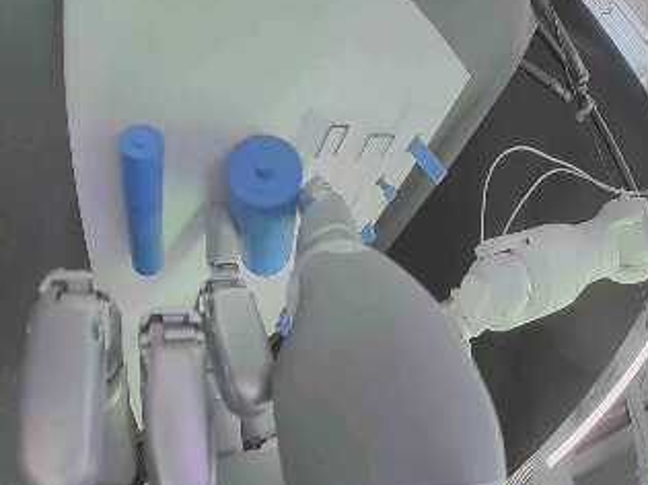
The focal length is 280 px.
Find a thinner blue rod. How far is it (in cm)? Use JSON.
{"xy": [140, 196], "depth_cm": 7.8}
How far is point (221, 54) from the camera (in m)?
0.078
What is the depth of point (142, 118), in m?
0.075
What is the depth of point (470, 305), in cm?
33.9
